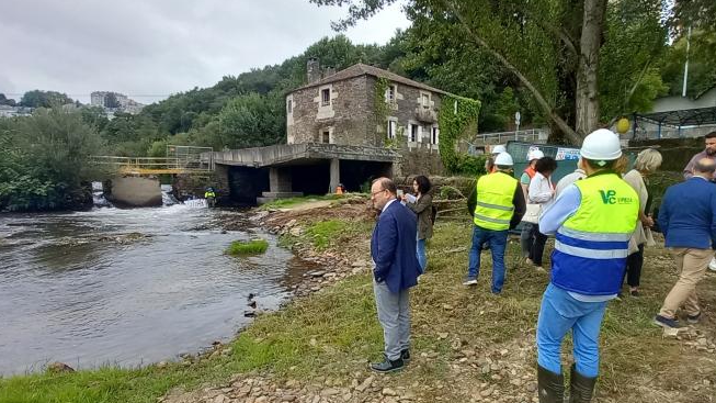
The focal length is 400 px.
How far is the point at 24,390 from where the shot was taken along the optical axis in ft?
13.8

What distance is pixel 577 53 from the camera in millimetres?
7727

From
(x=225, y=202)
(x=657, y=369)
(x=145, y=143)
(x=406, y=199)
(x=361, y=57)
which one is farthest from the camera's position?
(x=145, y=143)

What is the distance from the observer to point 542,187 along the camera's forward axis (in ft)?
17.5

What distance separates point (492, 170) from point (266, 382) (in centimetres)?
379

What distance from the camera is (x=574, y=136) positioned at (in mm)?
7196

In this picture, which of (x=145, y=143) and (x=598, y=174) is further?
(x=145, y=143)

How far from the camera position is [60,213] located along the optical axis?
85.4 feet

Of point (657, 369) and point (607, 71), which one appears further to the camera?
point (607, 71)

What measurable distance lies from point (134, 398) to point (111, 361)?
6.46 feet

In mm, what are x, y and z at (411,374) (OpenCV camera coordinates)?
(515, 1632, 3700)

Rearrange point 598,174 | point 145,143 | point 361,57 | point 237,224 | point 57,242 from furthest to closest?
point 145,143, point 361,57, point 237,224, point 57,242, point 598,174

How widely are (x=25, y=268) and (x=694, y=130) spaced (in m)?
25.8

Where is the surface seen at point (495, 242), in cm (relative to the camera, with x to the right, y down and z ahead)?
(184, 54, 525)

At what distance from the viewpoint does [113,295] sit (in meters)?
8.74

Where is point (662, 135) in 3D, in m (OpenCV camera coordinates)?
(13.47, -2.89, 17.09)

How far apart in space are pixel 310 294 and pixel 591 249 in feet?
19.4

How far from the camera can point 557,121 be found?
24.4 feet

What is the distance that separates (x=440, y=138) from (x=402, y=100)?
15.2ft

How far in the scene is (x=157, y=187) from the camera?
30910 millimetres

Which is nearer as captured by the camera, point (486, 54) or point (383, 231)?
point (383, 231)

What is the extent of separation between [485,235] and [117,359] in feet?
17.2

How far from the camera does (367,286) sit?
6980mm
